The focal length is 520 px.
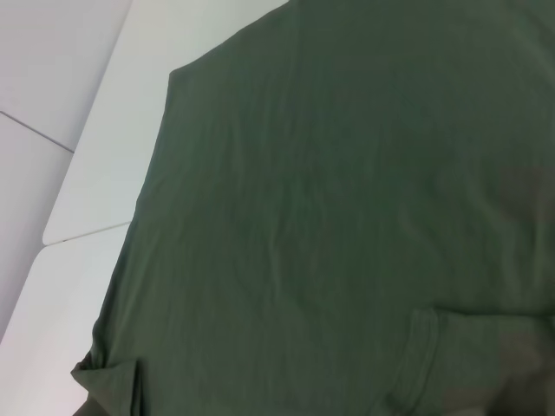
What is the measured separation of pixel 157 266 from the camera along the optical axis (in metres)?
0.571

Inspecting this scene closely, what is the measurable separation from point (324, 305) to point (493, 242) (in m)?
0.130

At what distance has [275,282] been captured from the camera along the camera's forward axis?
1.442 ft

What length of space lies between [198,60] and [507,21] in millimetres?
442

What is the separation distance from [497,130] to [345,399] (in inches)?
8.17

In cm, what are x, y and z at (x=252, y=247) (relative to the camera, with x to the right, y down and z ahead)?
(-2.7, 3.5, 47.8)

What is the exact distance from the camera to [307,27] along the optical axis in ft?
1.893

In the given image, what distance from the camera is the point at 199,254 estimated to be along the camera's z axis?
0.530 meters

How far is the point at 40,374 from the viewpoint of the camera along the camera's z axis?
2.113 ft

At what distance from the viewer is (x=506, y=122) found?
357mm

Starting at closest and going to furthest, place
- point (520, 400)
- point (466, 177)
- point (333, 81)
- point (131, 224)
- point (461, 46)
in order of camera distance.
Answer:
point (520, 400), point (466, 177), point (461, 46), point (333, 81), point (131, 224)

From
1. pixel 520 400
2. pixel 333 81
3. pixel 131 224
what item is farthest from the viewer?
pixel 131 224

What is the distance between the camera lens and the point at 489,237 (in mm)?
330

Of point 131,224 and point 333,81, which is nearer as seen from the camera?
point 333,81

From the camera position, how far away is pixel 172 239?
57.6cm

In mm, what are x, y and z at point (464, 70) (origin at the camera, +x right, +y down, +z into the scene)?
(138, -105, 402)

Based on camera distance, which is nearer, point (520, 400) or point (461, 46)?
point (520, 400)

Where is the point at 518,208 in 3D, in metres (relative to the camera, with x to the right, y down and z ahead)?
(0.145, -0.001, 0.325)

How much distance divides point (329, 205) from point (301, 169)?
61mm

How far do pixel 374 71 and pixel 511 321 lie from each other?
0.259 meters

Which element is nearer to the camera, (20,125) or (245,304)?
(245,304)

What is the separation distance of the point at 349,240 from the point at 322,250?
26 millimetres

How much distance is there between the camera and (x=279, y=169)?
502 millimetres
